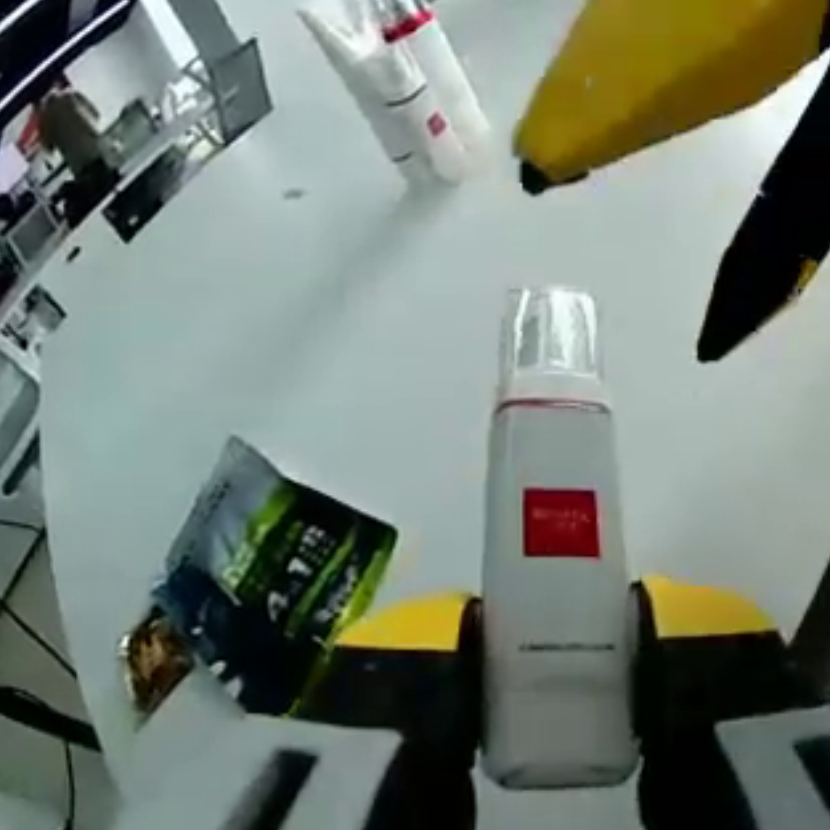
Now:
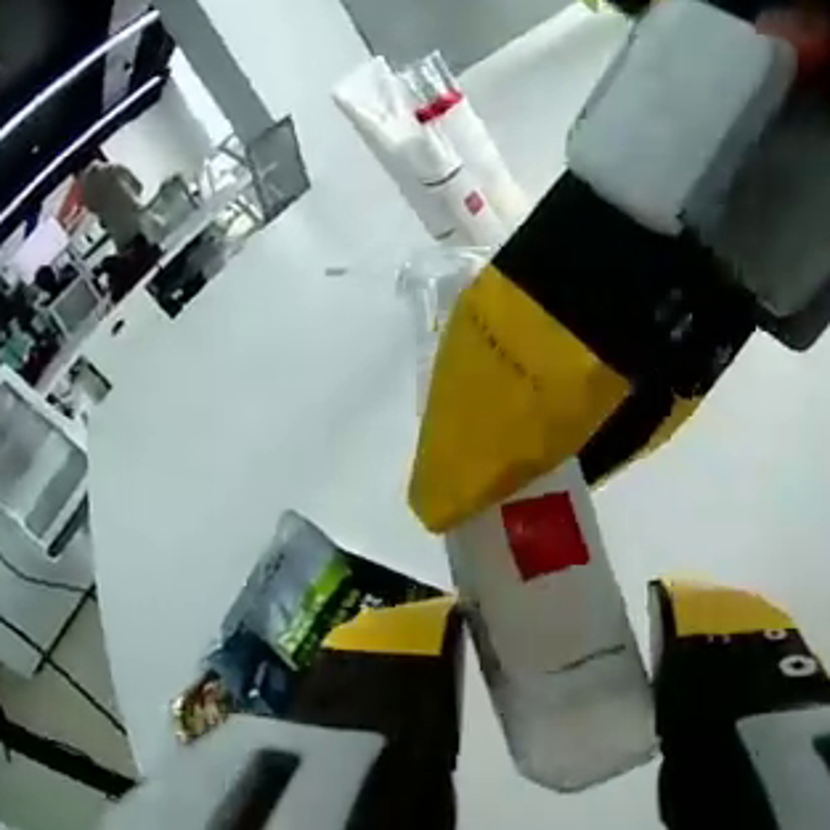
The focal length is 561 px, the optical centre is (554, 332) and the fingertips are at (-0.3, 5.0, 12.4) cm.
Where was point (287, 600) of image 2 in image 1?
[230, 531]
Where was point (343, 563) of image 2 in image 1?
[287, 492]
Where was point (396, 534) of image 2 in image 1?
[339, 461]
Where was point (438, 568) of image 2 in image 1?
[379, 499]
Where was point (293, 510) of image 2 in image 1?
[236, 436]
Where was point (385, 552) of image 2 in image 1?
[327, 481]
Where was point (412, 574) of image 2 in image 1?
[354, 504]
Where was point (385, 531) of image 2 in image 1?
[327, 459]
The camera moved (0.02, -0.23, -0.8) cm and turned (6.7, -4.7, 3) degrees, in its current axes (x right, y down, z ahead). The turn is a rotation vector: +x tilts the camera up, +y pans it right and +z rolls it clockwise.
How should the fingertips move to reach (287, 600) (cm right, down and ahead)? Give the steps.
In image 1: (230, 531)
Lens distortion: too large to triangulate
Depth ~ 26.2 cm
Right of the camera ~ -14.9 cm
Down from the camera ~ 15.0 cm
From the fingertips = (right, down, depth) - fingertips = (-14.9, 15.0, 26.2) - (-0.3, 5.0, 12.4) = (-14.6, 10.0, 13.8) cm
If I closed now, would that point be between the fingertips? no
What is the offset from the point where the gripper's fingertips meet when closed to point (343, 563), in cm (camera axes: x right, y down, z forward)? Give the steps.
In image 1: (287, 492)
Lens distortion: too large to triangulate
Depth ~ 26.8 cm
Right of the camera ~ -11.3 cm
Down from the camera ~ 12.4 cm
From the fingertips = (right, down, depth) - fingertips = (-11.3, 12.4, 26.8) - (-0.3, 5.0, 12.4) = (-11.0, 7.4, 14.4) cm
If I closed now, would that point be between the fingertips? no
